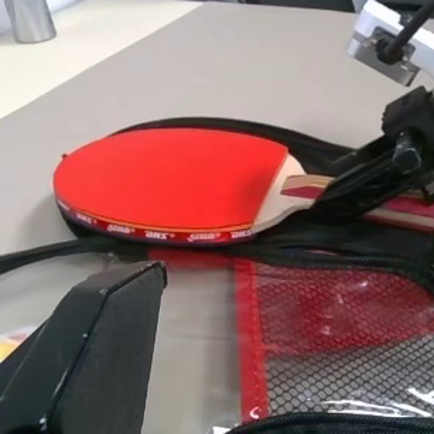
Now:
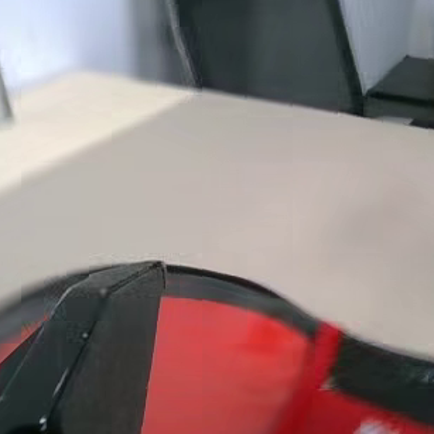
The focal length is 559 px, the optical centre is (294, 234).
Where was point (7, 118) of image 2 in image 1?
[51, 31]
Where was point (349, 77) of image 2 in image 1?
out of view
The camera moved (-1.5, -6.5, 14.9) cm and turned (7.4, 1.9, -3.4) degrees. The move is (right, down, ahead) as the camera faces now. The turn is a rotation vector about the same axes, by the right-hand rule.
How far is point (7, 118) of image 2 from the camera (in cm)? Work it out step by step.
Match in image 1: (51, 31)
Lens distortion: too large to triangulate
Depth by eye ≈ 61.9 cm
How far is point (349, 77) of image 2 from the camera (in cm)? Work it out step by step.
Match in image 1: out of view, so can't triangulate
Depth by eye ≈ 106.1 cm
